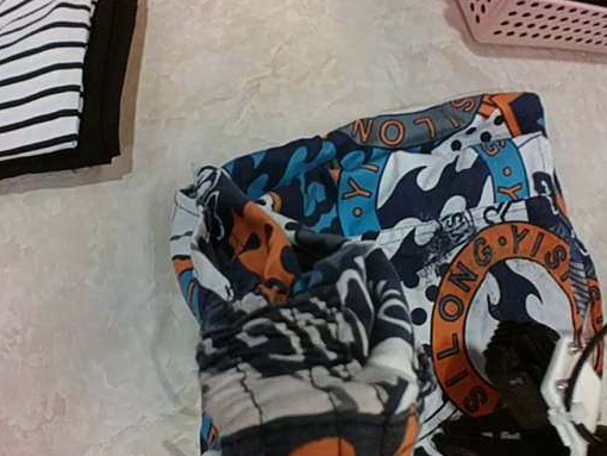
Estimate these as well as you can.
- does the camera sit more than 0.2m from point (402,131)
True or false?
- True.
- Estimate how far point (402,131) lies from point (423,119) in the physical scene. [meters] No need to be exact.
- It comes to 0.02m.
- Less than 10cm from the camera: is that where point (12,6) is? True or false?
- False.
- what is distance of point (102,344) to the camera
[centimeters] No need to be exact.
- 28cm or so.
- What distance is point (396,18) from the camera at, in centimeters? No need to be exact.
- 34cm, roughly.
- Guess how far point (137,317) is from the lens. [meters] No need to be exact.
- The camera is 0.28m from point (137,317).
